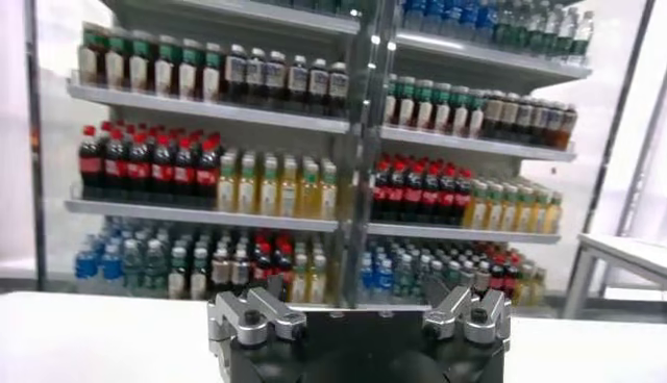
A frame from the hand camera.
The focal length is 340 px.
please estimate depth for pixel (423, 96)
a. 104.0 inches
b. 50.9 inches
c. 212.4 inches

b. 50.9 inches

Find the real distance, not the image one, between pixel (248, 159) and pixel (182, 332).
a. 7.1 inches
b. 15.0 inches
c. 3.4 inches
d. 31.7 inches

d. 31.7 inches

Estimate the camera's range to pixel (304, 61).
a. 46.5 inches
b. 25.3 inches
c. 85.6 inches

a. 46.5 inches

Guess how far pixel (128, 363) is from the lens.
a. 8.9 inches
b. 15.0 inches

b. 15.0 inches

